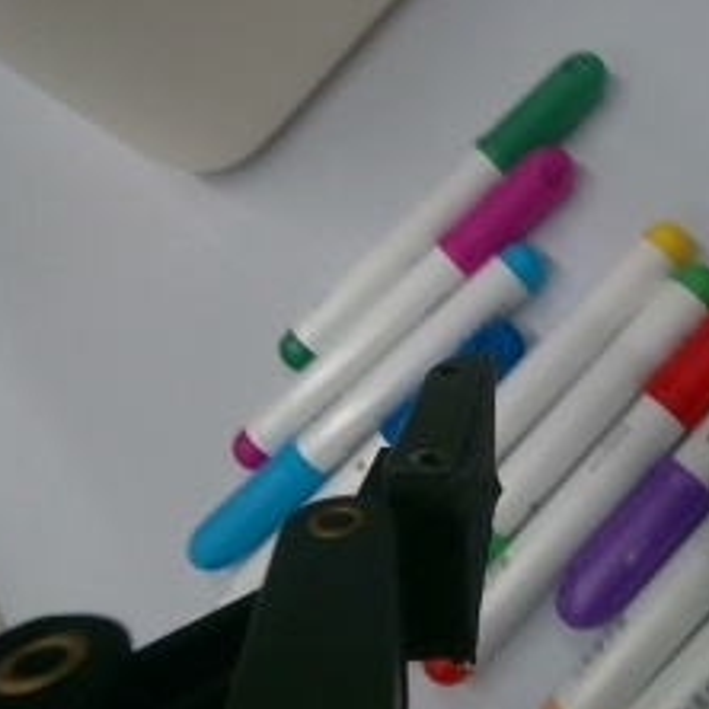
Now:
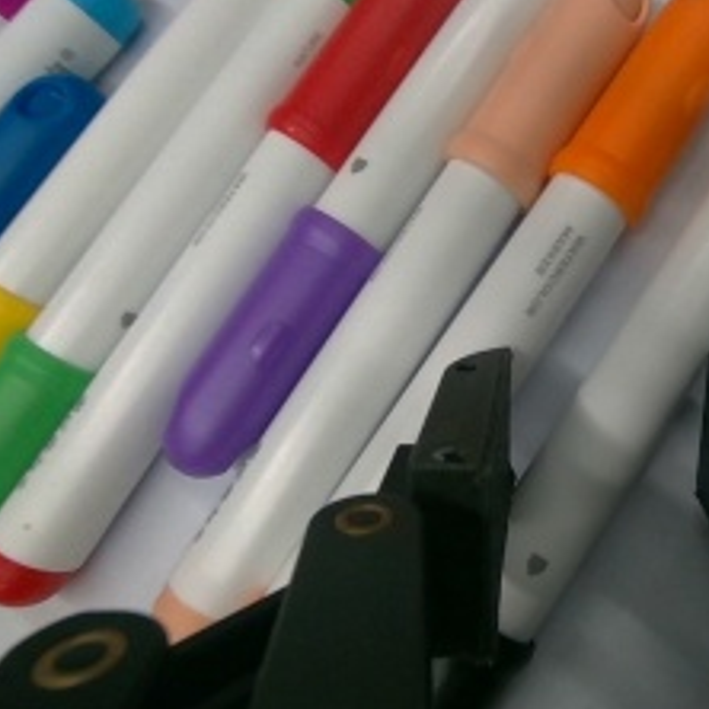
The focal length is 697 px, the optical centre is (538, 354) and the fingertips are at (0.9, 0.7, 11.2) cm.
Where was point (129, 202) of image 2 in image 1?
[543, 427]
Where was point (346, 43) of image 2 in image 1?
[706, 341]
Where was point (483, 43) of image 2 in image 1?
out of view
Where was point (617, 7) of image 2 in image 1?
out of view
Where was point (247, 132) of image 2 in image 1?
[628, 391]
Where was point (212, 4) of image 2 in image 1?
[610, 292]
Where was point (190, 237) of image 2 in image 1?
[581, 460]
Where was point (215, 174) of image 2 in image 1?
[603, 417]
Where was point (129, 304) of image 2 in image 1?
[536, 497]
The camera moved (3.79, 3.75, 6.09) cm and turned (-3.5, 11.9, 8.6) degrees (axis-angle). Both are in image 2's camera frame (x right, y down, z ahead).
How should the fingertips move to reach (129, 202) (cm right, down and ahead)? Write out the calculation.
In image 1: (543, 427)
Lens distortion: small
Corrected for the turn = (543, 427) rotated by (3.5, -11.9, -8.6) degrees = (405, 395)
Shift in x = 405 - 129 = 276 px
Pixels from centre = 405 - 538 = -133 px
Depth = (focal length · move right - pixels from centre · move ahead) / shift = (697 · 3.79 - (-133) · 6.09) / 276 = (2641.63 - (-809.97)) / 276 = 3451.6 / 276 = 12.5 cm
Right of the camera = (x - centre x) · depth / focal length = (129 - 538) · 12.5 / 697 = -7.3 cm
Down from the camera = (y - centre y) · depth / focal length = (202 - 354) · 12.5 / 697 = -2.7 cm
From the fingertips = (right, down, depth) - fingertips = (-7.3, -2.7, 12.5) - (0.9, 0.7, 11.2) = (-8.2, -3.4, 1.3) cm
If I closed now, would that point be between the fingertips? no
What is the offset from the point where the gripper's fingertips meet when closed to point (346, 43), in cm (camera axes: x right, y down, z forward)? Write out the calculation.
In image 1: (706, 341)
Lens distortion: small
Corrected for the turn = (706, 341) rotated by (3.5, -11.9, -8.6) degrees = (552, 286)
Shift in y = 286 - 43 = 243 px
Pixels from centre = 286 - 354 = -68 px
Depth = (focal length · move down - pixels from centre · move ahead) / shift = (697 · 3.75 - (-68) · 6.09) / 243 = (2613.75 - (-414.12)) / 243 = 3027.87 / 243 = 12.5 cm
Right of the camera = (x - centre x) · depth / focal length = (346 - 538) · 12.5 / 697 = -3.4 cm
Down from the camera = (y - centre y) · depth / focal length = (43 - 354) · 12.5 / 697 = -5.6 cm
From the fingertips = (right, down, depth) - fingertips = (-3.4, -5.6, 12.5) - (0.9, 0.7, 11.2) = (-4.3, -6.3, 1.3) cm
If I closed now, would that point be between the fingertips? no
